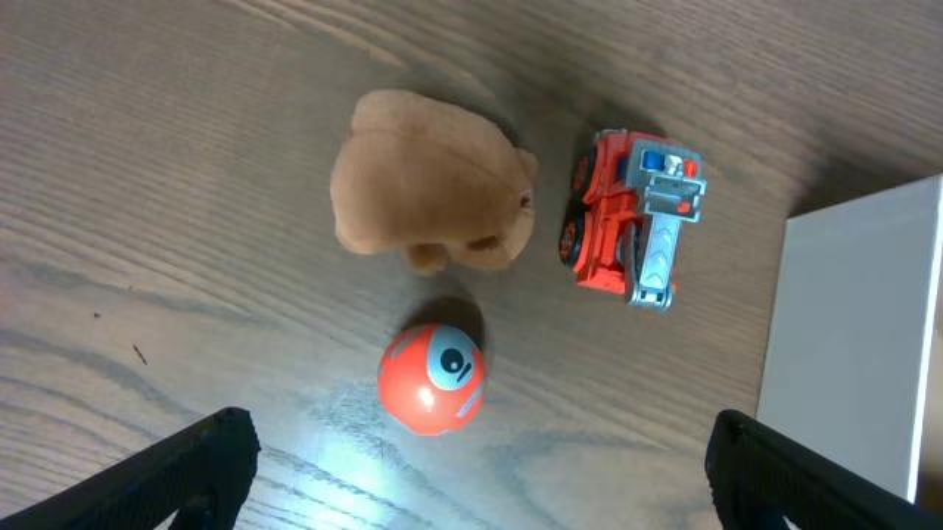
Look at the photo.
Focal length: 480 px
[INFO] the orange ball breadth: 5.5 cm.
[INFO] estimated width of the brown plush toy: 10.1 cm.
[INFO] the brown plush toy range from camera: 21.4 cm.
